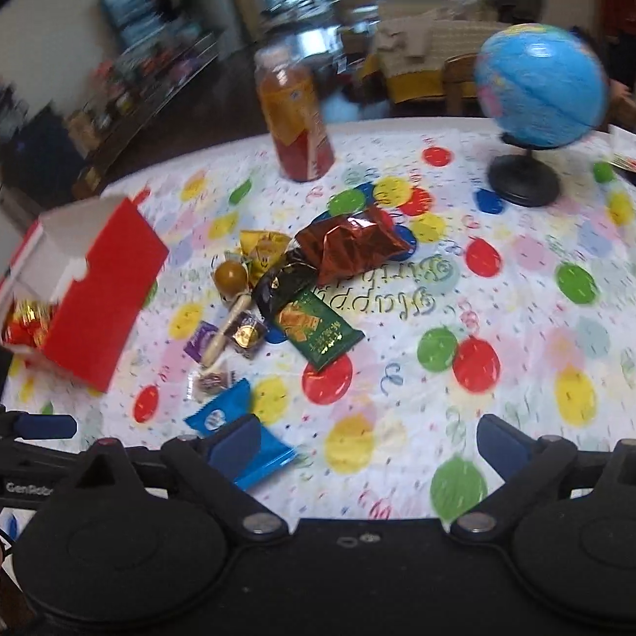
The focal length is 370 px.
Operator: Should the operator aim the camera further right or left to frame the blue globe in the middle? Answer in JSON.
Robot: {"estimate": "right"}
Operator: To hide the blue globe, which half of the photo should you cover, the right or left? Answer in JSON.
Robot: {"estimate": "right"}
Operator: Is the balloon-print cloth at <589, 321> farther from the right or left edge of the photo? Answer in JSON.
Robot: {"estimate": "left"}
